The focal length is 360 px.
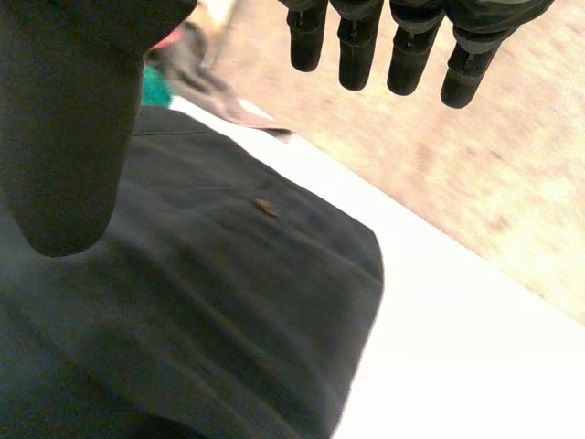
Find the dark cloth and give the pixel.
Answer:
[201, 311]

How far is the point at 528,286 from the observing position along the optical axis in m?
0.65

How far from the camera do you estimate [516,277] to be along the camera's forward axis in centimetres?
65.3
